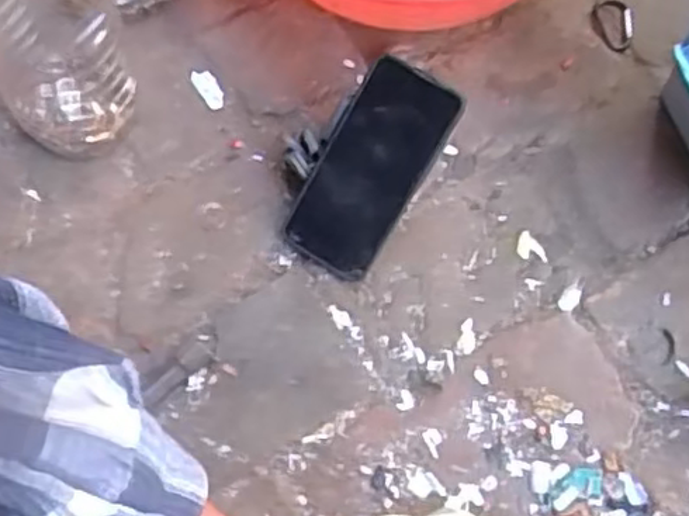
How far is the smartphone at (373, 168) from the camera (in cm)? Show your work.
Opposite edges: (417, 69), (299, 256)
Physical size across the view ≈ 16.4 cm
Size in the image = √((417 − 299)² + (256 − 69)²) = 221 px
Focal length ≈ 840 px
Distance = focal length × physical size ÷ size in the image = 840 × 16.4 ÷ 221 = 62.3 cm
